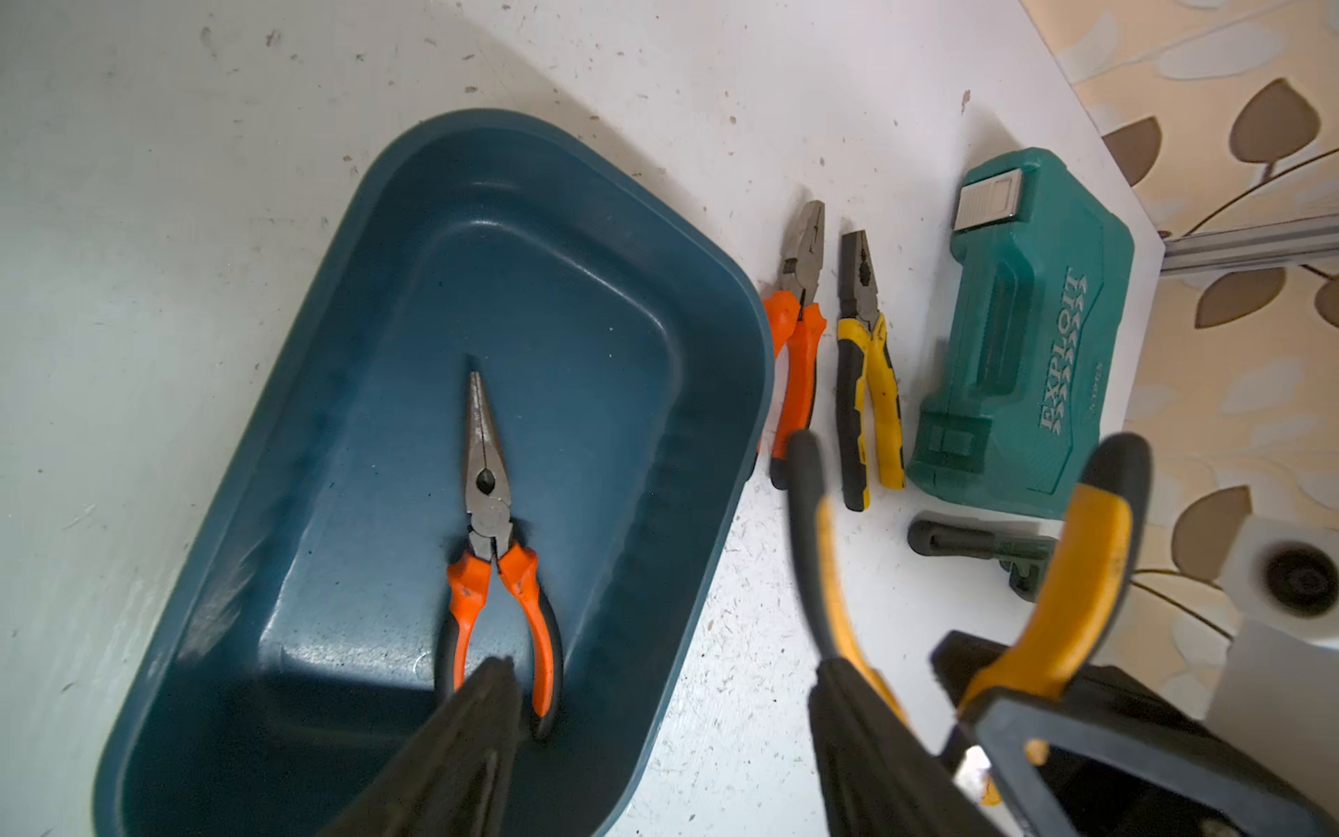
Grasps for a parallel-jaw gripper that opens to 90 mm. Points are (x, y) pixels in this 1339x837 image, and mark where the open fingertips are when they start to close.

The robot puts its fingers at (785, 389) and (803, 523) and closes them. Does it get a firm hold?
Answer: No

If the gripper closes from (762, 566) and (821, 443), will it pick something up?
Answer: No

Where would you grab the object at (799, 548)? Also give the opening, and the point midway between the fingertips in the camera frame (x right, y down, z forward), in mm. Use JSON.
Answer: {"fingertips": [[741, 499], [837, 506]], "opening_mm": 55, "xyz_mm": [52, 34, 196]}

